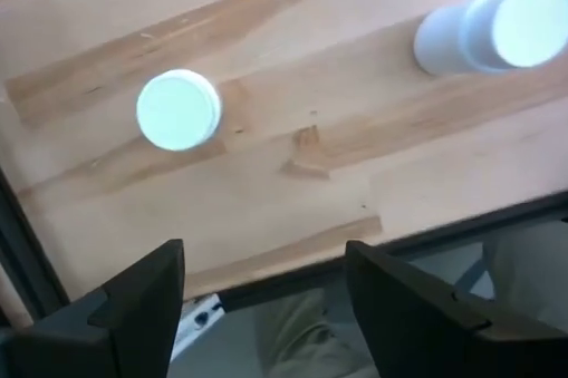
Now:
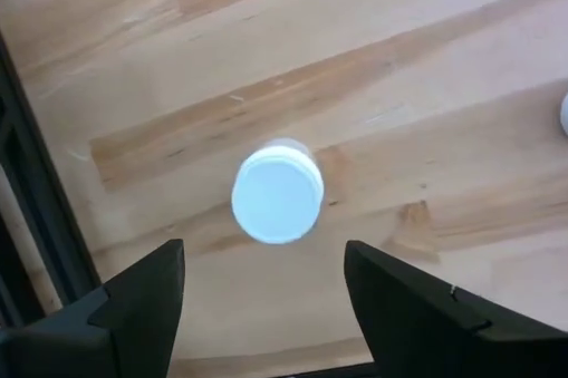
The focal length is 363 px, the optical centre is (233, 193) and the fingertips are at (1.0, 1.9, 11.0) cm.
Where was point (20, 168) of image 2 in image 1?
out of view
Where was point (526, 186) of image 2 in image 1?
[392, 110]
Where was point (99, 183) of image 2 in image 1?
[19, 123]
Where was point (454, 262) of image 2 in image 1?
[341, 178]
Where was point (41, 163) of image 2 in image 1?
out of view
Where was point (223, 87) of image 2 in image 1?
[134, 25]
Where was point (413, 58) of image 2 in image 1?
out of view
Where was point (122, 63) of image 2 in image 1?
[34, 0]
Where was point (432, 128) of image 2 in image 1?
[317, 61]
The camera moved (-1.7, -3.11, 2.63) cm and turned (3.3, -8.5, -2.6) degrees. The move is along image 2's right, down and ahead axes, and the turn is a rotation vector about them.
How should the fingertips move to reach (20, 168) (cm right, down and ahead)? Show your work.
Same point in image 1: out of view, so can't triangulate
Depth by eye ~ 21.5 cm
Right of the camera = (x - centre x) * depth / focal length = (20 - 233) * 21.5 / 363 = -12.6 cm
Down from the camera = (y - centre y) * depth / focal length = (168 - 193) * 21.5 / 363 = -1.5 cm
From the fingertips = (right, down, depth) - fingertips = (-12.6, -1.5, 21.5) - (1.0, 1.9, 11.0) = (-13.6, -3.4, 10.5) cm
Between the fingers? no
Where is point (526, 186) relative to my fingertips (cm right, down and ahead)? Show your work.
Same point in image 1: (392, 110)
Lens distortion: small
With the camera's turn undone = (392, 110) rotated by (-3.3, 8.5, 2.6) degrees = (462, 135)
Disparity in x = 462 - 526 = -64 px
Pixels from centre = 462 - 233 = 229 px
Depth = (focal length * move right - pixels from centre * move ahead) / disparity = (363 * (-1.7) - 229 * 2.63) / (-64) = (-617.1 - 602.27) / (-64) = -1219.37 / (-64) = 19.1 cm
Right of the camera ~ 15.7 cm
Down from the camera ~ -0.4 cm
From the fingertips = (right, down, depth) - fingertips = (15.7, -0.4, 19.1) - (1.0, 1.9, 11.0) = (14.7, -2.3, 8.1) cm
Between the fingers? no
